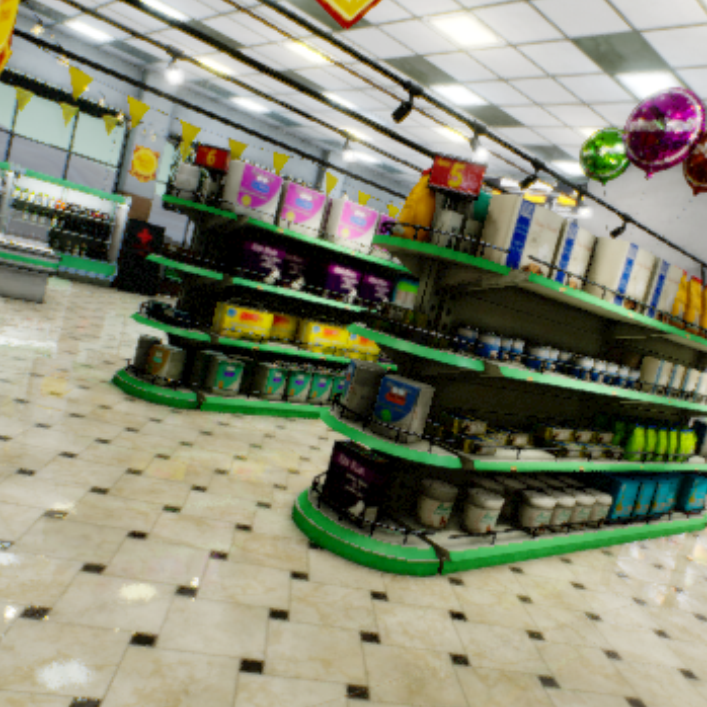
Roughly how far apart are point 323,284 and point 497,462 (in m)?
3.70

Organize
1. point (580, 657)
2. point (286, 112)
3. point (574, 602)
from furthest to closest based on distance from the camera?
point (286, 112)
point (574, 602)
point (580, 657)

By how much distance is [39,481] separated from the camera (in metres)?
4.10

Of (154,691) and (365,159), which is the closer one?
(154,691)

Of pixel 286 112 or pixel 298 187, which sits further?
pixel 286 112

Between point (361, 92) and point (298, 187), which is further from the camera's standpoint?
point (361, 92)

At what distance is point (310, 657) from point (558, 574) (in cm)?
224

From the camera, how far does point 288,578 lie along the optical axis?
349 cm

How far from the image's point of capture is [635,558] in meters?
5.06

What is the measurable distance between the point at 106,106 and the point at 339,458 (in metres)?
14.0

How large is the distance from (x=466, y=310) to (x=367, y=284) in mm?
3206

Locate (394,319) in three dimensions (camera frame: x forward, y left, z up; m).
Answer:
(3.99, -0.27, 0.21)

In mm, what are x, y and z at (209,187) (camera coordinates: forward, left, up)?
(6728, 1352, 1624)

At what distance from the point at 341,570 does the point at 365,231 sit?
4.42 m

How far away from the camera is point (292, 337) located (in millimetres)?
7387

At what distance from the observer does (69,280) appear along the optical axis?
15365 mm

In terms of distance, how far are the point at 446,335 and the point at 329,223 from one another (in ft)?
11.9

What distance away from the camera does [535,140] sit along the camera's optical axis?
38.7 feet

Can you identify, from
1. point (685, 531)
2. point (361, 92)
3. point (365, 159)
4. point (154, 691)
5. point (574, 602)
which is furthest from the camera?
point (365, 159)

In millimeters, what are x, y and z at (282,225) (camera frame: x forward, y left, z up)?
(6965, 678, 1315)

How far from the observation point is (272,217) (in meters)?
6.79

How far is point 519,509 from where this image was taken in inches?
184

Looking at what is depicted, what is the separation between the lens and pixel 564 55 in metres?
7.92
